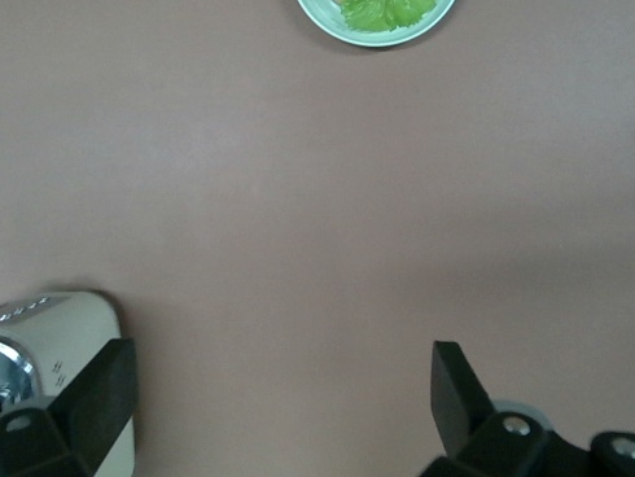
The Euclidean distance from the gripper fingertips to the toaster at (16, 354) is 385 mm.
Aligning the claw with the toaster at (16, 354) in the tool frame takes 254 mm left and 114 mm down.
